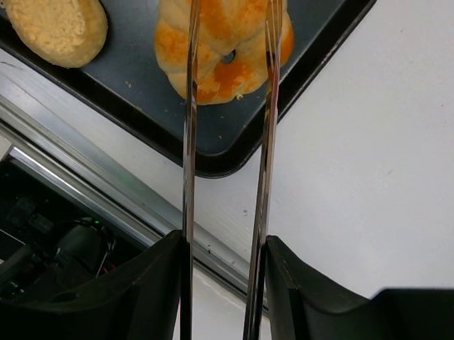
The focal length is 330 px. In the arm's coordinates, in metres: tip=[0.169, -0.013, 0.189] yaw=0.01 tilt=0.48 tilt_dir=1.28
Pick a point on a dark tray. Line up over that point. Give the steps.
Dark tray: pixel (124, 85)
Where the gripper would land: (203, 142)
Offset right in the image ≈ -0.066 m
Offset up in the image ≈ 0.053 m
Image right, in the arm's axes = (cos(yaw), sin(yaw)) = (cos(0.01), sin(0.01)) = (1.000, 0.010)
Image up, in the arm's axes = (-sin(yaw), cos(yaw)) = (-0.010, 1.000)
Move = offset right × image right + offset up × image up = -0.066 × (1.000, 0.010) + 0.053 × (-0.010, 1.000) = (-0.067, 0.052) m
Target = tip + move = (0.169, -0.013) + (-0.067, 0.052) = (0.102, 0.039) m
Length of the move = √((-0.067)² + 0.052²) = 0.085 m
Lined up before moving (within 0.02 m)? 0.085 ≥ 0.02, so no
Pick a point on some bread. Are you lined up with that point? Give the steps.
Bread: pixel (65, 31)
Where the gripper would land: (203, 142)
Offset right in the image ≈ -0.095 m
Offset up in the image ≈ 0.093 m
Image right, in the arm's axes = (cos(yaw), sin(yaw)) = (cos(0.01), sin(0.01)) = (1.000, 0.010)
Image up, in the arm's axes = (-sin(yaw), cos(yaw)) = (-0.010, 1.000)
Move = offset right × image right + offset up × image up = -0.095 × (1.000, 0.010) + 0.093 × (-0.010, 1.000) = (-0.096, 0.092) m
Target = tip + move = (0.169, -0.013) + (-0.096, 0.092) = (0.073, 0.079) m
Length of the move = √((-0.096)² + 0.092²) = 0.133 m
Lined up (within 0.02 m)? 0.133 ≥ 0.02, so no
